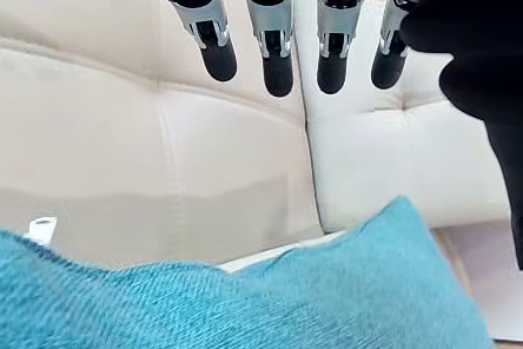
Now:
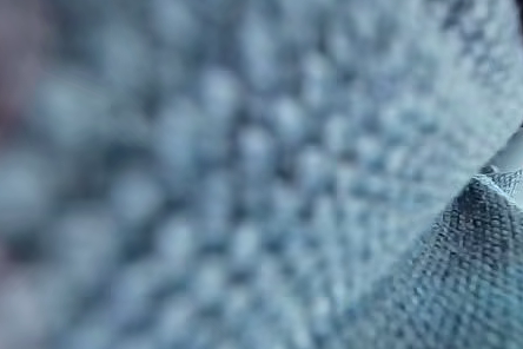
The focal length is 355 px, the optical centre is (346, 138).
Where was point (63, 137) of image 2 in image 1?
out of view
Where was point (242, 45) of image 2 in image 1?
out of view
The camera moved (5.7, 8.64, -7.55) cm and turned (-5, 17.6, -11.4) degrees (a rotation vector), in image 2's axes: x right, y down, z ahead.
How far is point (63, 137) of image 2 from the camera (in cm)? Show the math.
Match in image 1: out of view, so can't triangulate
Depth ~ 3.0 cm
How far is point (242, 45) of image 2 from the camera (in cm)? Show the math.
Match in image 1: out of view, so can't triangulate
Depth ~ 3.3 cm
